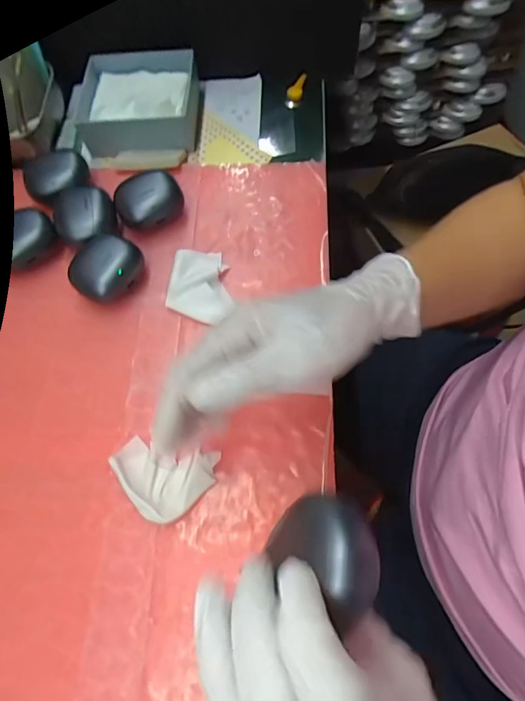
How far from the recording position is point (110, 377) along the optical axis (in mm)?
322

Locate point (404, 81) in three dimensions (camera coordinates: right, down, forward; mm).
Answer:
(347, -656, 1008)

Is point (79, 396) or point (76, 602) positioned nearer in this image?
point (76, 602)

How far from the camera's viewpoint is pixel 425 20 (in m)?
0.912

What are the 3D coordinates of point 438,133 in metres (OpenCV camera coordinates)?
(0.477, -0.586, 1.116)

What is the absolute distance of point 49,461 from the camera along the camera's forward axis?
11.62 inches

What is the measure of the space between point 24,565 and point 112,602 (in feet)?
0.218

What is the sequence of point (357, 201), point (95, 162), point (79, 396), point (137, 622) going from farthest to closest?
point (357, 201) > point (95, 162) > point (79, 396) > point (137, 622)

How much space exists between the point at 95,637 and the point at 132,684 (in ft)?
0.112

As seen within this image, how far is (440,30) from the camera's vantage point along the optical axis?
3.061 feet

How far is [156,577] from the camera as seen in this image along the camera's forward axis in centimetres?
26.3

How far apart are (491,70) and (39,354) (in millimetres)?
1207

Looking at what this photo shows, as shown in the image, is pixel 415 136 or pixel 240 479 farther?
pixel 415 136

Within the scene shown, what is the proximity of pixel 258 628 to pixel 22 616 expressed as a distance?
20.4 cm

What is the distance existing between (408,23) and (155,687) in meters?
1.222

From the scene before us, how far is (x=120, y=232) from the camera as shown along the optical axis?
35.7cm

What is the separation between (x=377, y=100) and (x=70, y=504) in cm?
113.7

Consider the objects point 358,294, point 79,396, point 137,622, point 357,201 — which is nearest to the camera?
point 358,294

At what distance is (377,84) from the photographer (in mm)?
1011

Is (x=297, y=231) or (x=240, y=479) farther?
(x=297, y=231)

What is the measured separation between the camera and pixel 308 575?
14.3 cm

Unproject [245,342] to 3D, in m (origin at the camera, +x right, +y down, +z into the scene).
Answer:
(-0.009, -0.004, 0.212)

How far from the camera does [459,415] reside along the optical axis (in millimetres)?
355
